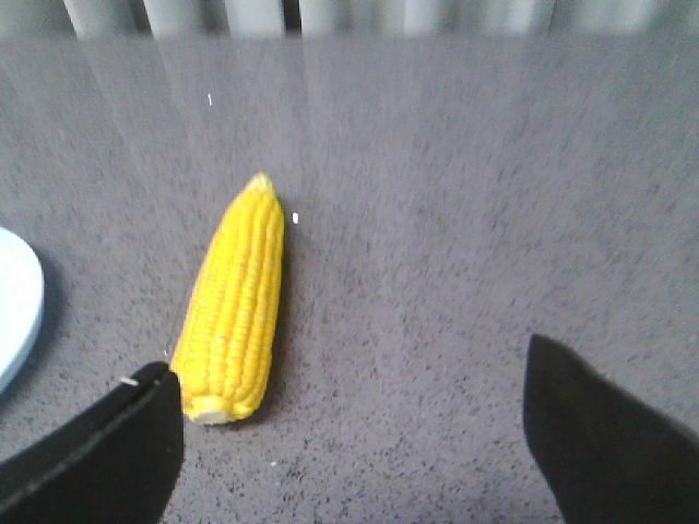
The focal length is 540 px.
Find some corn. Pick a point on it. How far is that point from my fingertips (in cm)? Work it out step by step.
Where the fingertips would meet: at (359, 396), depth ≈ 11.7 cm
Corn: at (222, 359), depth ≈ 26.3 cm
Forward = object depth - fingertip depth = 26.3 - 11.7 = 14.6 cm
Right of the fingertips ≈ -6.3 cm
Down from the fingertips ≈ 2.2 cm
Total distance = sqrt(forward^2 + right^2 + down^2) = sqrt(14.6^2 + (-6.3)^2 + 2.2^2) = 16.1 cm
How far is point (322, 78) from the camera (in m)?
0.53
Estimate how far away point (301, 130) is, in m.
0.47
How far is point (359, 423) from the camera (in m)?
0.29
